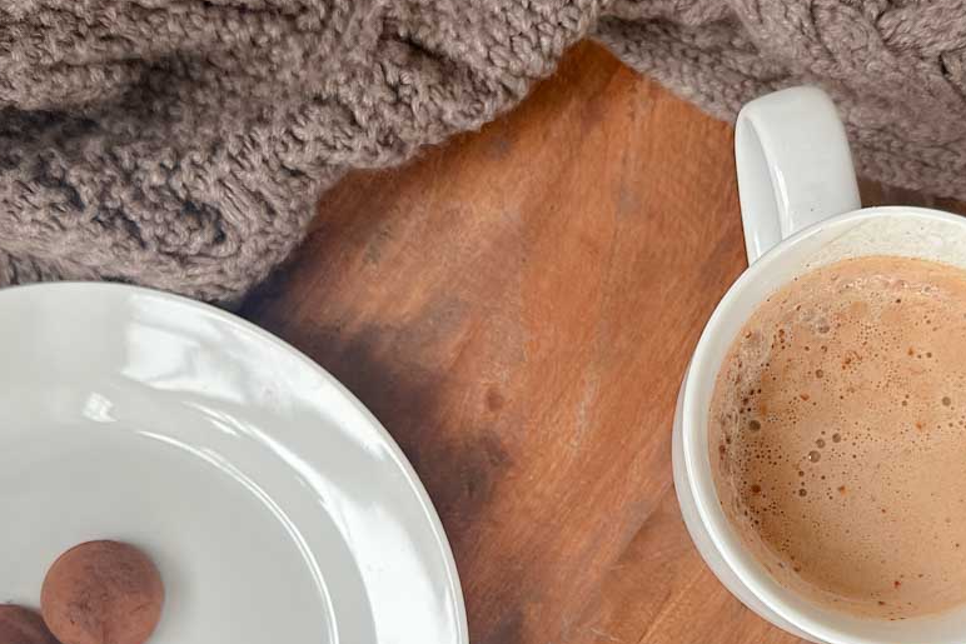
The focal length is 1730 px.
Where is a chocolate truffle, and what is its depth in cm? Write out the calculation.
Pixel: (103, 599)
Edges: (46, 575), (157, 624)
Span in the image = sqrt((157 - 46)**2 + (624 - 575)**2) = 121 px
True span ~ 2.6 cm
Depth = focal length * true span / span in the image = 1730 * 2.6 / 121 = 37.2 cm
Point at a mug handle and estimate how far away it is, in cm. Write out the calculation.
Pixel: (791, 166)
Edges: (753, 261), (803, 88)
Span in the image = sqrt((803 - 753)**2 + (261 - 88)**2) = 180 px
True span ~ 3.5 cm
Depth = focal length * true span / span in the image = 1730 * 3.5 / 180 = 33.6 cm
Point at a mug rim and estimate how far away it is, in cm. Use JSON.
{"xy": [728, 532], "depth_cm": 33.9}
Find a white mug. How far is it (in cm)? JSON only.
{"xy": [841, 228], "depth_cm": 33.6}
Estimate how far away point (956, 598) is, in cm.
35.7
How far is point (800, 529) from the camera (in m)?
0.364
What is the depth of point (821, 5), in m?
0.359
